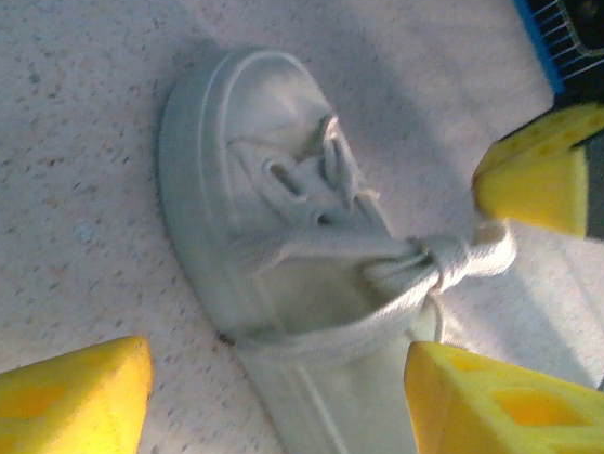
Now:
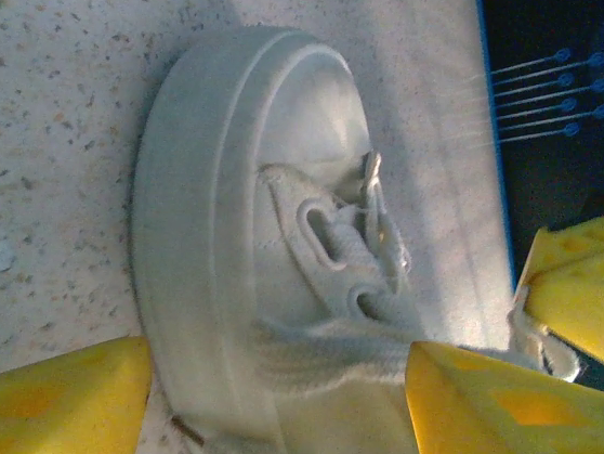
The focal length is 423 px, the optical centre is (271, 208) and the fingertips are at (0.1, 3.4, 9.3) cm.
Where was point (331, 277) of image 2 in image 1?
[296, 207]
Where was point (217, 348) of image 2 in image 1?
[226, 270]
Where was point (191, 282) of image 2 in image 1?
[200, 229]
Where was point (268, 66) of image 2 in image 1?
[222, 77]
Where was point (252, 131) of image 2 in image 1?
[217, 121]
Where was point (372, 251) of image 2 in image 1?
[331, 185]
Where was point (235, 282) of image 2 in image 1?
[225, 220]
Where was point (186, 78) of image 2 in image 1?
[175, 101]
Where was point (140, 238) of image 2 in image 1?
[169, 213]
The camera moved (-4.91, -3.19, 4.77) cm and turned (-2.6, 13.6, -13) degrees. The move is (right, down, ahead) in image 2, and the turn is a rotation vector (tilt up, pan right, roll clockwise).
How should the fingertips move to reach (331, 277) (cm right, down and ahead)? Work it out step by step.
Match in image 1: (296, 207)
Lens distortion: small
Corrected for the turn = (296, 207) rotated by (2.6, -13.6, 13) degrees = (197, 182)
Parallax in x = 197 - 331 = -134 px
Pixels from centre = 197 - 271 = -74 px
Depth = (focal length · move right - pixels from centre · move ahead) / parallax = (423 · (-4.91) - (-74) · 4.77) / (-134) = (-2076.93 - (-352.98)) / (-134) = -1723.95 / (-134) = 12.9 cm
Right of the camera = (x - centre x) · depth / focal length = (331 - 271) · 12.9 / 423 = 1.8 cm
Down from the camera = (y - centre y) · depth / focal length = (277 - 208) · 12.9 / 423 = 2.1 cm
From the fingertips = (right, down, depth) - fingertips = (1.8, 2.1, 12.9) - (0.1, 3.4, 9.3) = (1.7, -1.3, 3.6) cm
Between the fingers? no
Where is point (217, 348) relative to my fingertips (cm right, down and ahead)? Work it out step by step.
Match in image 1: (226, 270)
Lens distortion: small
Corrected for the turn = (226, 270) rotated by (2.6, -13.6, 13) degrees = (110, 230)
Parallax in y = 230 - 348 = -118 px
Pixels from centre = 230 - 208 = 22 px
Depth = (focal length · move down - pixels from centre · move ahead) / parallax = (423 · (-3.19) - 22 · 4.77) / (-118) = (-1349.37 - 104.94) / (-118) = -1454.31 / (-118) = 12.3 cm
Right of the camera = (x - centre x) · depth / focal length = (217 - 271) · 12.3 / 423 = -1.6 cm
Down from the camera = (y - centre y) · depth / focal length = (348 - 208) · 12.3 / 423 = 4.1 cm
From the fingertips = (right, down, depth) - fingertips = (-1.6, 4.1, 12.3) - (0.1, 3.4, 9.3) = (-1.7, 0.7, 3.0) cm
Between the fingers? no
